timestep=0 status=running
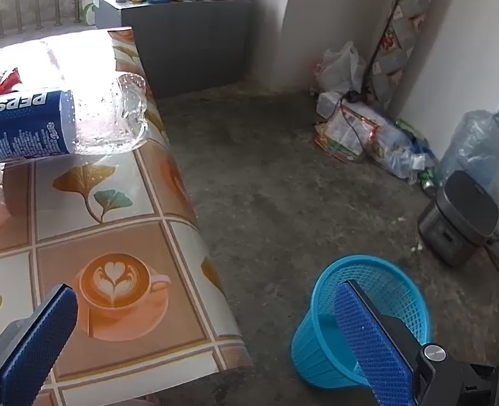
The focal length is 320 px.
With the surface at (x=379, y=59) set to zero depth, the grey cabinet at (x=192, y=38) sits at -8.3 in.
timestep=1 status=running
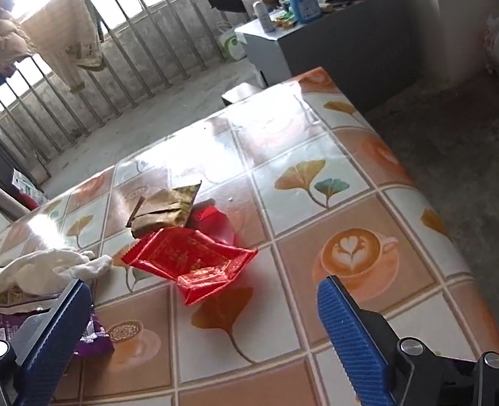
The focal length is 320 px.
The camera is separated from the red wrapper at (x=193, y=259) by 10.6 in.
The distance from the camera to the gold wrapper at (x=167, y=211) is 12.0 in.
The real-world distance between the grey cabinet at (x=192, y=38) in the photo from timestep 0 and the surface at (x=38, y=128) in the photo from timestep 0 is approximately 41.4 in.
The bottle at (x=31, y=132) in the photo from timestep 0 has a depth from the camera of 7.7 in.
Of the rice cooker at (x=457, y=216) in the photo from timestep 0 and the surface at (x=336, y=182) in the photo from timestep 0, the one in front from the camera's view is the rice cooker at (x=457, y=216) in the photo from timestep 0.
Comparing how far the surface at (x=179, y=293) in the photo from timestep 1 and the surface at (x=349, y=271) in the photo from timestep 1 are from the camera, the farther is the surface at (x=179, y=293) in the photo from timestep 1.
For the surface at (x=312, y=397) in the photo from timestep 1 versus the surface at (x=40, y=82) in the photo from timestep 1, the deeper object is the surface at (x=40, y=82) in the photo from timestep 1.
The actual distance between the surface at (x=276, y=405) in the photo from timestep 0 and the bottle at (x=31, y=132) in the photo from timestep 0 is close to 24.9 in.
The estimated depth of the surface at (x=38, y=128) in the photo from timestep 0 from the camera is 7.8 in.
